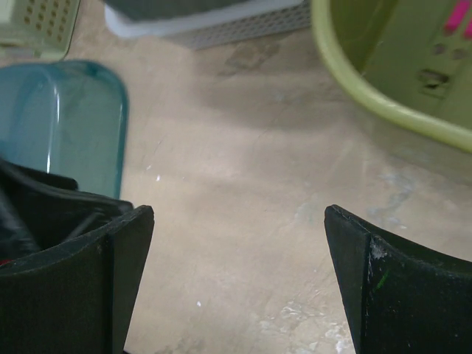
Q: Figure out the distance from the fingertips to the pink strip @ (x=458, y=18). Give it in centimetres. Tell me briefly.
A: Approximately 27.4 cm.
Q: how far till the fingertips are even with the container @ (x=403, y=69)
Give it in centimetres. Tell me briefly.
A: About 16.7 cm.
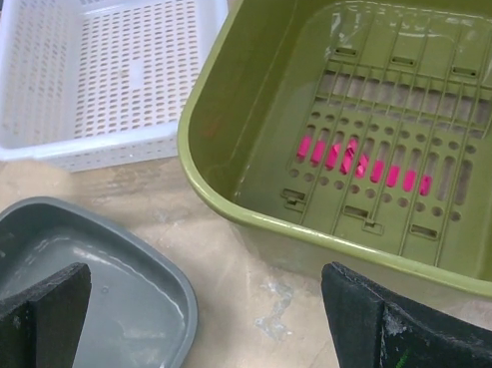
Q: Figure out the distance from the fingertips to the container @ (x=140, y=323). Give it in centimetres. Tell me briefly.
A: Approximately 28.1 cm.
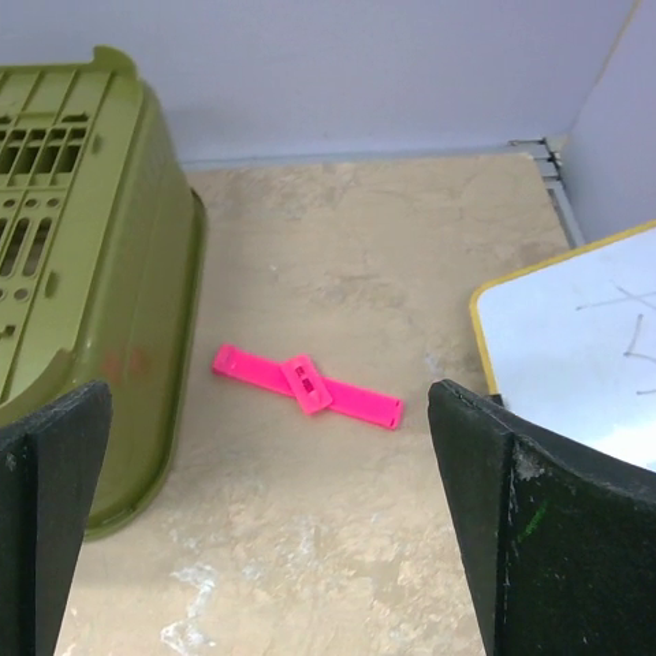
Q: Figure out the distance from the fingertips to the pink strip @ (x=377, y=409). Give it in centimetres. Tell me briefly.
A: Approximately 29.1 cm.
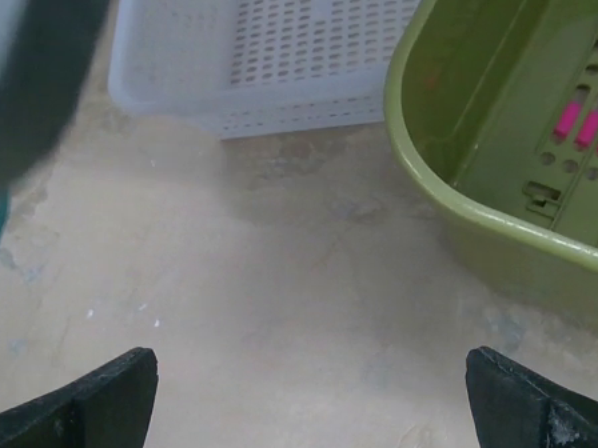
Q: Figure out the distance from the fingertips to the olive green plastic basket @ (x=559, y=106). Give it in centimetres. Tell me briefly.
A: Approximately 33.0 cm.
